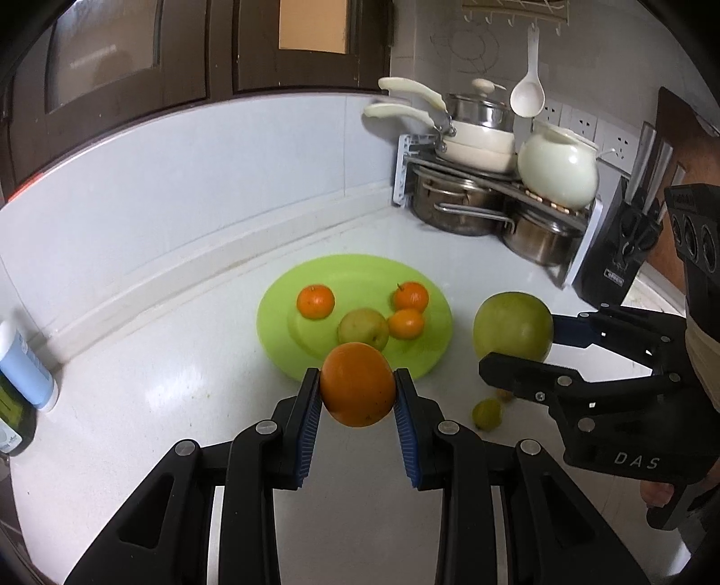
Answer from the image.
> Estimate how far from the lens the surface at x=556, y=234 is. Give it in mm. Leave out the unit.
391
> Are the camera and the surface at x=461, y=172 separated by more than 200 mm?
yes
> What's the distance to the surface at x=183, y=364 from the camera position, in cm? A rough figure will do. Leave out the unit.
26
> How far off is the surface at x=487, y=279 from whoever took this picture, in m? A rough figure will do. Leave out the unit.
0.40
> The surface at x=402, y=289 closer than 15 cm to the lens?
no
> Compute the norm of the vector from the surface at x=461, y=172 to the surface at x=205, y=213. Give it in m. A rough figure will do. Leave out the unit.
0.43
